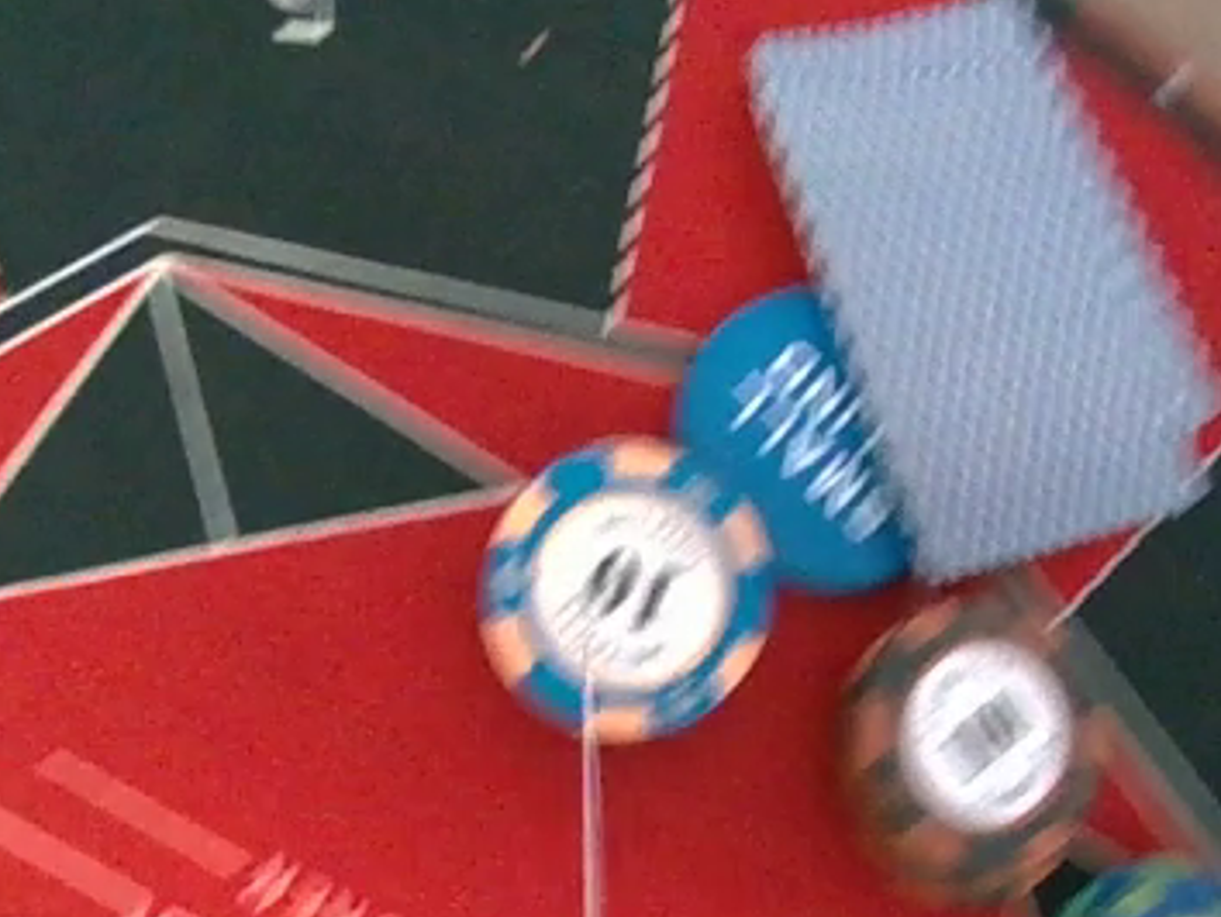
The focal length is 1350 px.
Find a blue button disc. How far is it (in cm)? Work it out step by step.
Location: (791, 436)
Opposite edges: (731, 317), (836, 594)
Size in pixels = sqrt((836 - 731)^2 + (594 - 317)^2) = 296 px
Physical size: about 4.6 cm
Depth = focal length * physical size / size in pixels = 1350 * 4.6 / 296 = 21.0 cm
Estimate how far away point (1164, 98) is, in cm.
24.6
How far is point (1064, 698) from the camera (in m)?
0.203
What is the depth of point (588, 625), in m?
0.187
